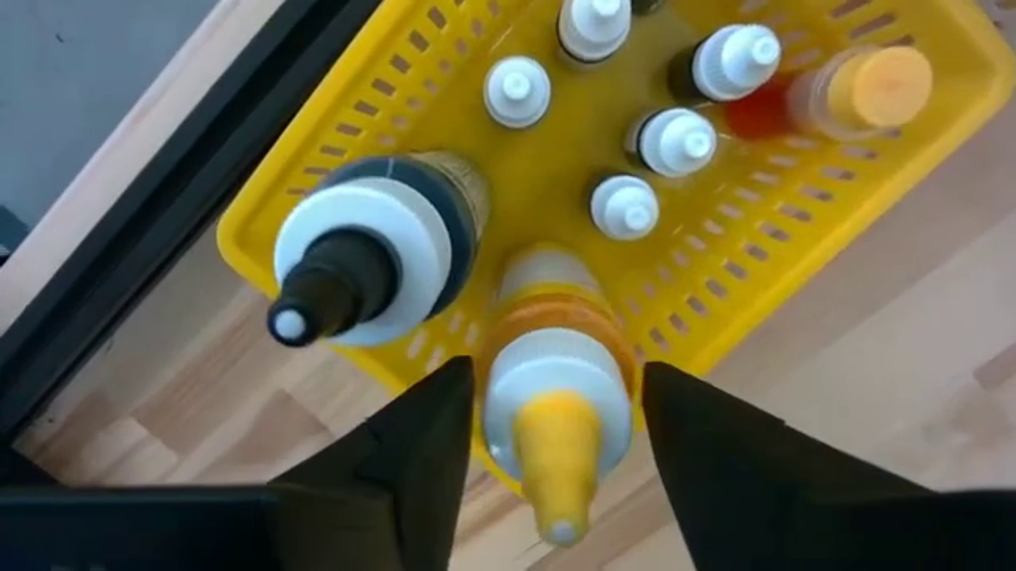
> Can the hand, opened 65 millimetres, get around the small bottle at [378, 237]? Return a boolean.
true
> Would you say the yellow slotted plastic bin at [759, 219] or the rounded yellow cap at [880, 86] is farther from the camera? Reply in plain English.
Of the yellow slotted plastic bin at [759, 219] and the rounded yellow cap at [880, 86], the one sitting further away is the yellow slotted plastic bin.
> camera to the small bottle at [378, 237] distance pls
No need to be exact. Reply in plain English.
From where the picture was taken, the small bottle at [378, 237] is about 80 millimetres away.
